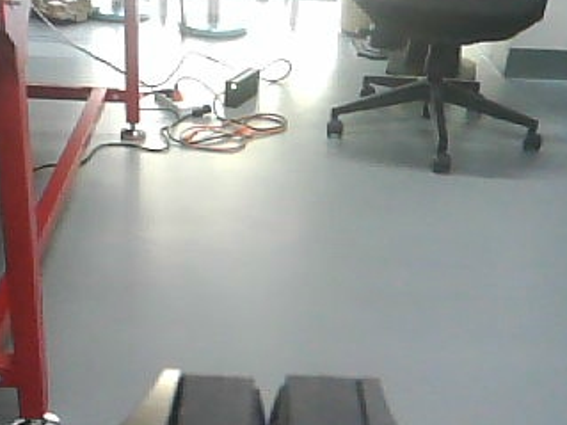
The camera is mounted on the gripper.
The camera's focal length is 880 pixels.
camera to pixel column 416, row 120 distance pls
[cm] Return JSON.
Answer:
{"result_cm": 285.9}
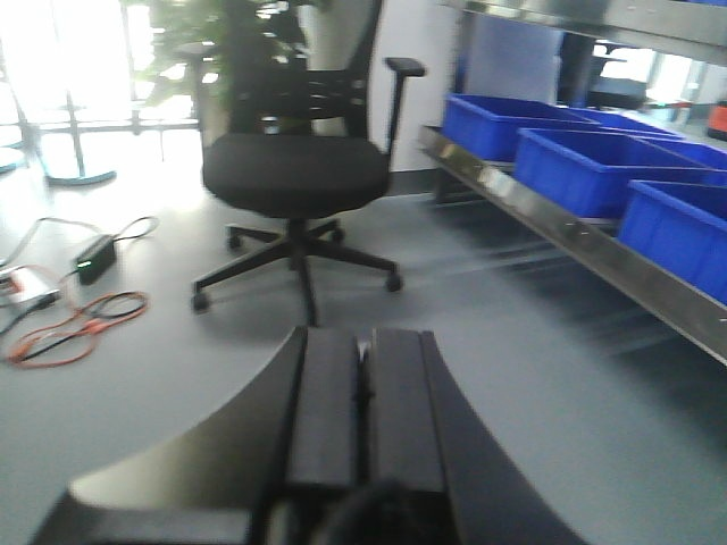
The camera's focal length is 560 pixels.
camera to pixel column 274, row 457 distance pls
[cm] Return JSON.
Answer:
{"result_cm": 7.7}
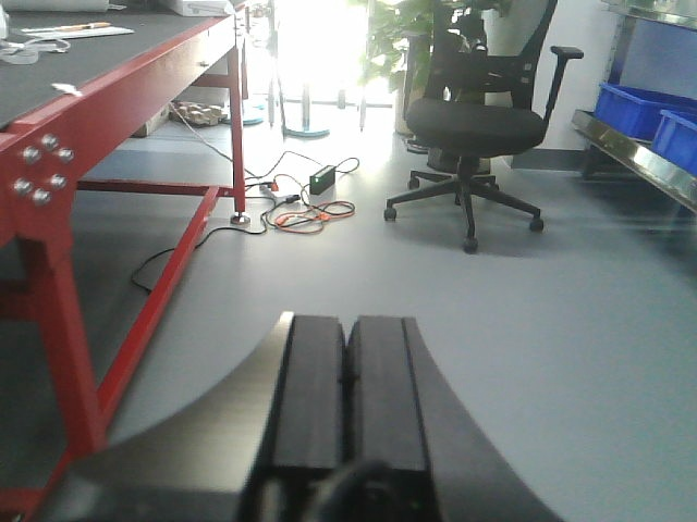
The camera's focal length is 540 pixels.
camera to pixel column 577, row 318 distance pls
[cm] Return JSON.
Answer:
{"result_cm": 165.8}
